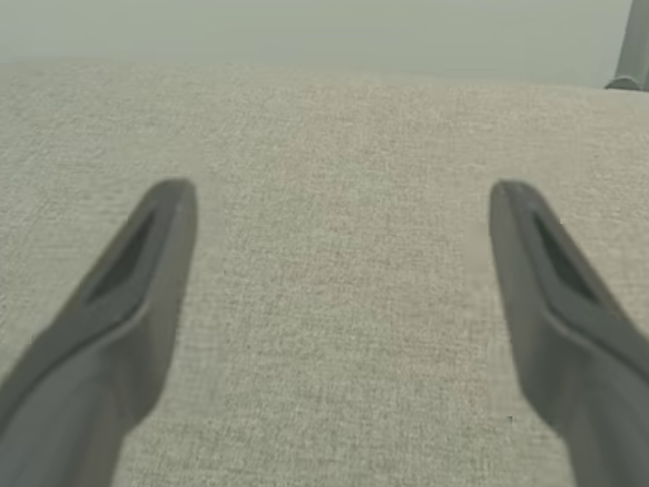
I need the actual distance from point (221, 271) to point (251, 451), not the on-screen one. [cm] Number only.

8.2

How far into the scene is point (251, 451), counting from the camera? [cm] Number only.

23.6

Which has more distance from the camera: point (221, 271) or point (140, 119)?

point (140, 119)

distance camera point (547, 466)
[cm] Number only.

23.1

